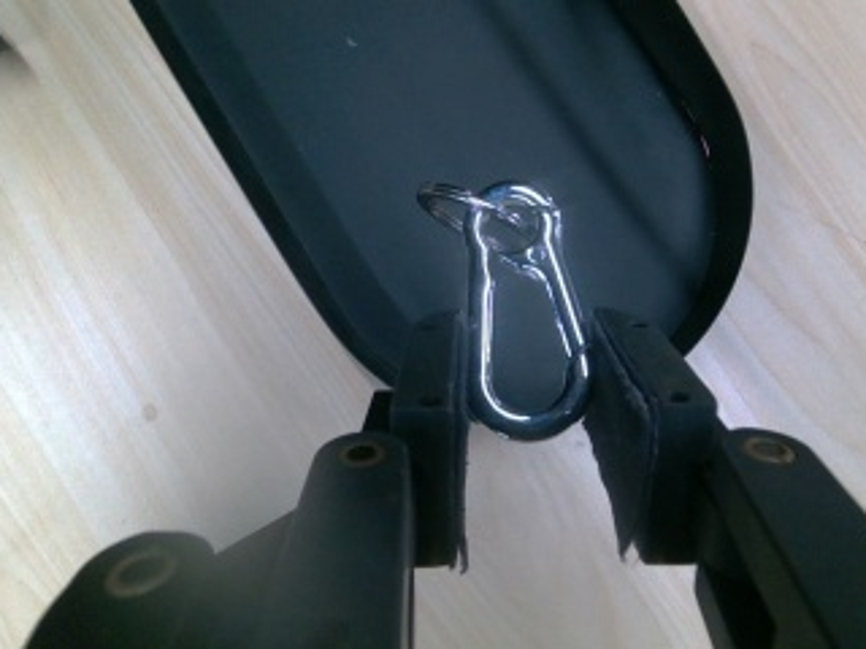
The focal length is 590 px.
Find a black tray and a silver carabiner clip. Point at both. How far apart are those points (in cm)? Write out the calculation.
Black tray: pixel (363, 101), depth: about 22.3 cm
Silver carabiner clip: pixel (507, 223), depth: about 11.2 cm
Offset across the image: about 8.2 cm
Depth offset = 22.3 - 11.2 = 11.1 cm
Total distance = sqrt(offset across the image^2 + depth offset^2) = sqrt(8.2^2 + 11.1^2) = 13.8 cm
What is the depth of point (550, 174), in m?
0.221
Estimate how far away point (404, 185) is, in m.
0.222
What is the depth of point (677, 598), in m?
0.217
